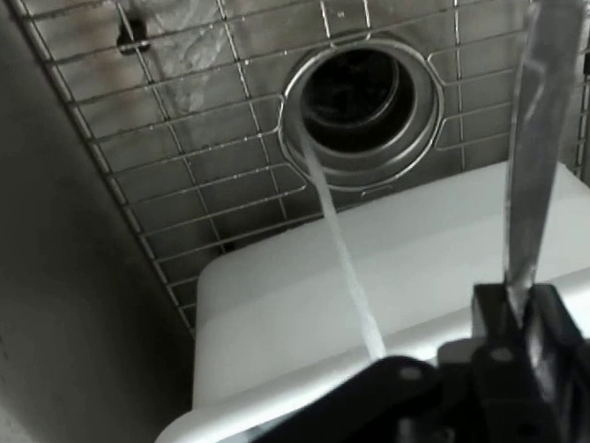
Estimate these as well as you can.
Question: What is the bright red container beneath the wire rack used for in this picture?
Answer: The container isn't red; it is white, and its use isn't clear from the photo.

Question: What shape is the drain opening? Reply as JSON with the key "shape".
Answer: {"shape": "circle"}

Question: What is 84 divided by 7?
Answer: It is 12

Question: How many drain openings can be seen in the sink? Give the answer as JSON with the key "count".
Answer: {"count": 1}

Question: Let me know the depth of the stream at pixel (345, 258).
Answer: Approx. 17.0 inches.

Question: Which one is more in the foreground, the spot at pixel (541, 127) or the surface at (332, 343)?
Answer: The spot at pixel (541, 127).

